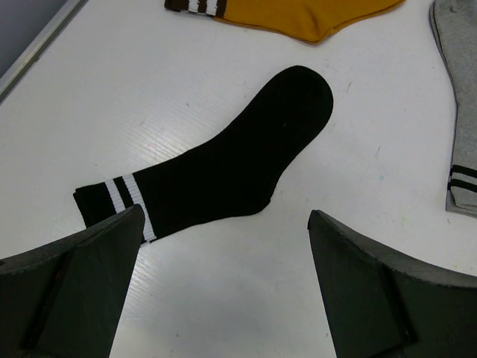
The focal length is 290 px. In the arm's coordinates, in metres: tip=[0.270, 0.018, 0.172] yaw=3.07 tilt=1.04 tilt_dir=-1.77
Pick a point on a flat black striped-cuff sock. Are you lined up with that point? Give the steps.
Flat black striped-cuff sock: pixel (215, 171)
Where the gripper would land if it went straight down: (201, 220)
Offset right in the picture ~ 0.012 m
Offset up in the picture ~ 0.051 m
Picture right, in the arm's axes = (cos(yaw), sin(yaw)) = (cos(3.07), sin(3.07)) = (-0.997, 0.072)
Picture up, in the arm's axes = (-sin(yaw), cos(yaw)) = (-0.072, -0.997)
Move = offset right * picture right + offset up * picture up = 0.012 * (-0.997, 0.072) + 0.051 * (-0.072, -0.997) = (-0.016, -0.050) m
Goal = tip + move = (0.270, 0.018) + (-0.016, -0.050) = (0.254, -0.032) m
Length of the move = sqrt((-0.016)**2 + (-0.050)**2) = 0.052 m
Lined up (within 0.02 m)? 0.052 >= 0.02, so no
